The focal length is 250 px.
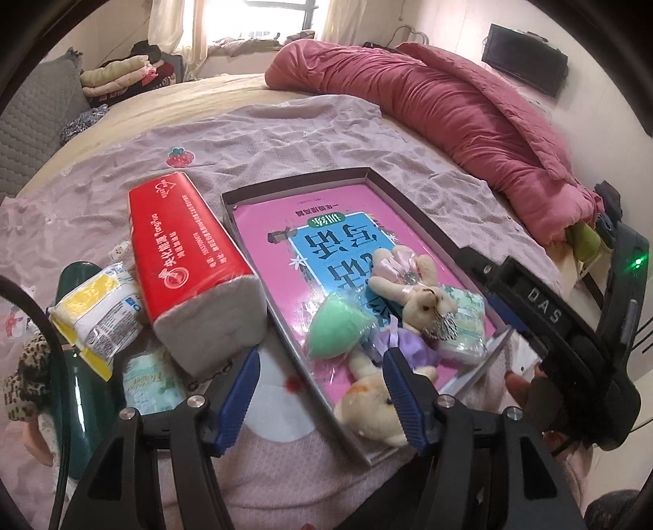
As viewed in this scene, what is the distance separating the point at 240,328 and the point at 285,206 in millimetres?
186

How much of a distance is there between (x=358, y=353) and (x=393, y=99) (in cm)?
85.0

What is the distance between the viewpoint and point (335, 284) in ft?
0.81

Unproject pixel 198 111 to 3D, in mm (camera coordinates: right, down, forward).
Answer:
(-394, -547, 576)

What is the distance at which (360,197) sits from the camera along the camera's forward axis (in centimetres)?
34.4

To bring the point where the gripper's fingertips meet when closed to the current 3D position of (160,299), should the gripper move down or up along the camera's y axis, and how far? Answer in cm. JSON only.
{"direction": "up", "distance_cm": 2.6}

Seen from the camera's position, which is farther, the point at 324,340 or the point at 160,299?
the point at 324,340

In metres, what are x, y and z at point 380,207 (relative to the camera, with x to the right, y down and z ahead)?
(0.082, -0.110, 0.339)

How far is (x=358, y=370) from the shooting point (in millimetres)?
186

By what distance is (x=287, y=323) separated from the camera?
8.51 inches

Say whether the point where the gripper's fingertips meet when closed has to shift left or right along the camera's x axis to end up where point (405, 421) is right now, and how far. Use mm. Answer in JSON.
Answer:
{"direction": "right", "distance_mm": 32}

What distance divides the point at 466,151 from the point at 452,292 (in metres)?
0.50

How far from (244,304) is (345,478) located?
147 millimetres

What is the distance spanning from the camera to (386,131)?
568mm

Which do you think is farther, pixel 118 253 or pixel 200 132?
pixel 200 132

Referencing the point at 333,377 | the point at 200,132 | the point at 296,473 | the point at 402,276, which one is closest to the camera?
the point at 296,473

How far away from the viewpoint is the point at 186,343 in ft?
0.46

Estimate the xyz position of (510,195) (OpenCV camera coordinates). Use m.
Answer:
(0.436, -0.209, 0.434)

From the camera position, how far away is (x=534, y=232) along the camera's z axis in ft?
1.30

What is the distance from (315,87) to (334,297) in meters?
0.98

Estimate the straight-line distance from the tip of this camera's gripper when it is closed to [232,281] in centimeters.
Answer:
6.4

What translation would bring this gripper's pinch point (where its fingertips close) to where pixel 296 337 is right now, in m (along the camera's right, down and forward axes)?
(-0.022, 0.010, 0.078)

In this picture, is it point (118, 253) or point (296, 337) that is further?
point (118, 253)

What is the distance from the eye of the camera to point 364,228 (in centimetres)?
30.5

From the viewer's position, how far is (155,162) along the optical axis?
1.162 feet

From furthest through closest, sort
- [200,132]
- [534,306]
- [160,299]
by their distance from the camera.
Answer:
[200,132], [160,299], [534,306]

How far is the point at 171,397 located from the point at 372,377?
14.4cm
